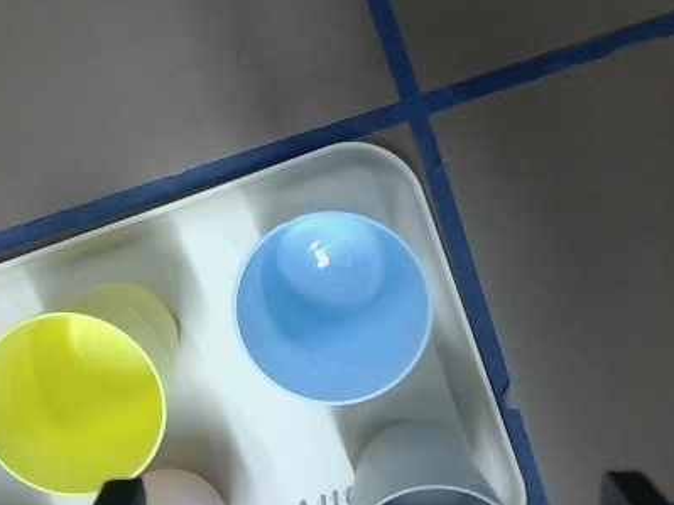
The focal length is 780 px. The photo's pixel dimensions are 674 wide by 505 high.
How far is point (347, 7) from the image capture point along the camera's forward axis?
36.1 centimetres

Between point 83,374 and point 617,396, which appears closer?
point 83,374

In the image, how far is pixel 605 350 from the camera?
399mm

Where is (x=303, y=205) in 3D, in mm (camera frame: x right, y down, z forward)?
(-16, -23, 378)

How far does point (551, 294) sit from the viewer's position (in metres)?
0.393

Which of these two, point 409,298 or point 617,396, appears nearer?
point 409,298

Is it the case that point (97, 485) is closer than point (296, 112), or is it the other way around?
point (97, 485)

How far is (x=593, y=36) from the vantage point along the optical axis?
14.43 inches

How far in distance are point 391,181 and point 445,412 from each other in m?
0.121

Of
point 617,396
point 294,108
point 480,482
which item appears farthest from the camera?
point 617,396

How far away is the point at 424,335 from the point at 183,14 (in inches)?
7.31

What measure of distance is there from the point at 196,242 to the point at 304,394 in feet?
0.348

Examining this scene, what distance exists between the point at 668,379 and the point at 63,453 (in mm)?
291

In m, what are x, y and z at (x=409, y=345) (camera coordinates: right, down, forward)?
(0.029, 0.037, 0.318)

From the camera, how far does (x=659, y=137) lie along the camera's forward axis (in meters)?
0.377

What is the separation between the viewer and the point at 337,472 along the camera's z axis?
40.5cm

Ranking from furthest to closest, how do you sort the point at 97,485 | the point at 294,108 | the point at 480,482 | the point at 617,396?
the point at 617,396
the point at 294,108
the point at 480,482
the point at 97,485

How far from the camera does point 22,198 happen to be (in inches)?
14.78

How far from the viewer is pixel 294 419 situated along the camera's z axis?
0.400 meters

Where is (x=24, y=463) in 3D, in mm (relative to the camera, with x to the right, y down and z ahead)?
(-125, 84, 313)

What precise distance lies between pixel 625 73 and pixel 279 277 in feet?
0.624

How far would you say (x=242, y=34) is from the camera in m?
0.362

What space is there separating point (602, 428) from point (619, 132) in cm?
15.0
